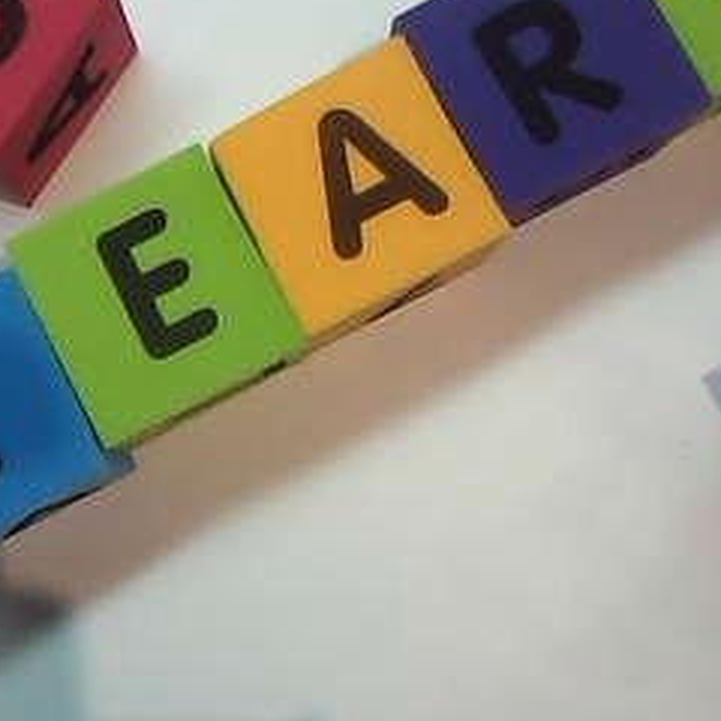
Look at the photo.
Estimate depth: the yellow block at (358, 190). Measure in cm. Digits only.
29.3
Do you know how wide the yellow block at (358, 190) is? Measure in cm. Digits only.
4.8
